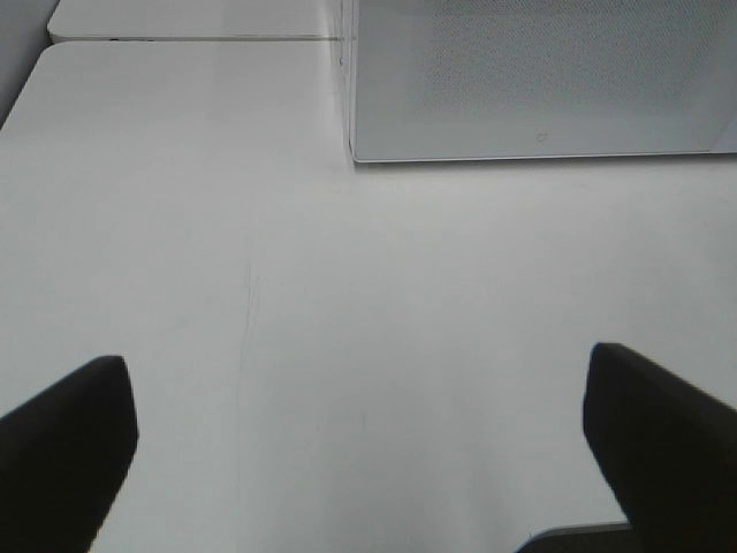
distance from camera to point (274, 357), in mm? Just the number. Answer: 409
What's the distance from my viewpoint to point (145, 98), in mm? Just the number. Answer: 613
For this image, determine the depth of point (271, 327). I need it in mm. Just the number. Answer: 426
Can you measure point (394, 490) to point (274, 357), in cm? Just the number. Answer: 12.4
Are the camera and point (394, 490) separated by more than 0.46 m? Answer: Nope
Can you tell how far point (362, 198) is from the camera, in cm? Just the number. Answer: 52.0
